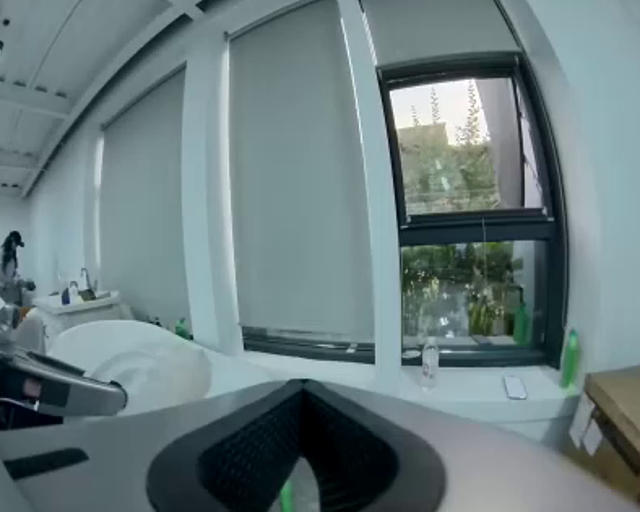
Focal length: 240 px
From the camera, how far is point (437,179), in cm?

It's about 109.7 centimeters away.

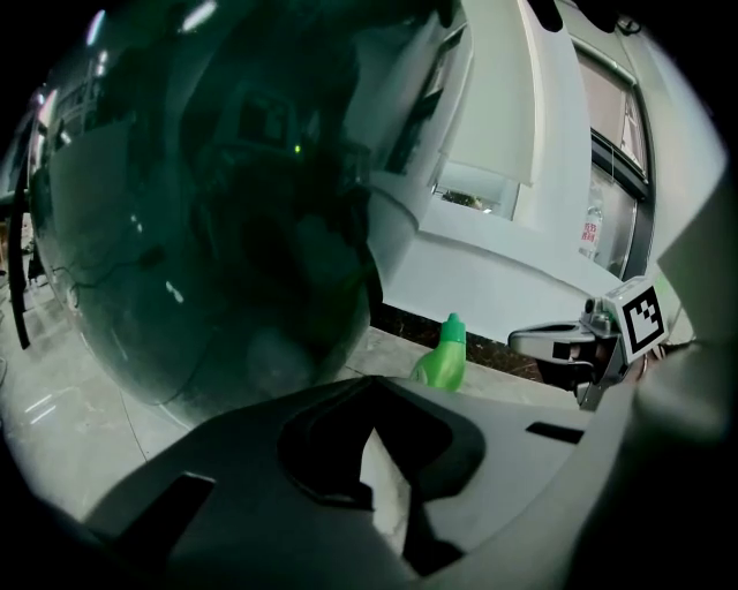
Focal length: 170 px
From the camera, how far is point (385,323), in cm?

It's about 55.8 centimeters away.

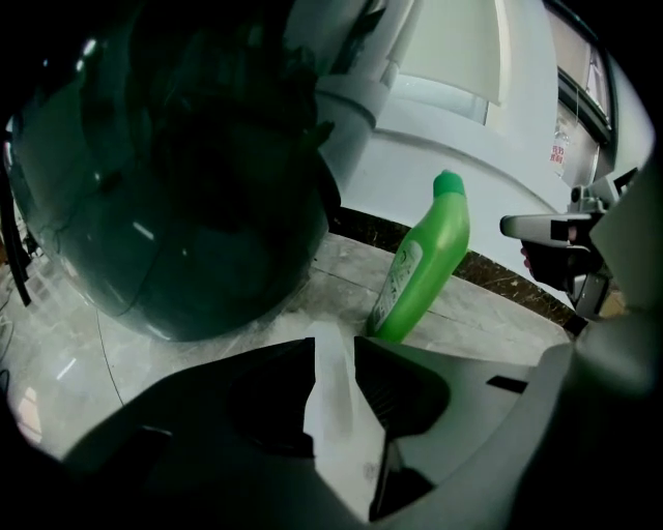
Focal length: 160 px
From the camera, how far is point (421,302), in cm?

It's about 14.9 centimeters away.

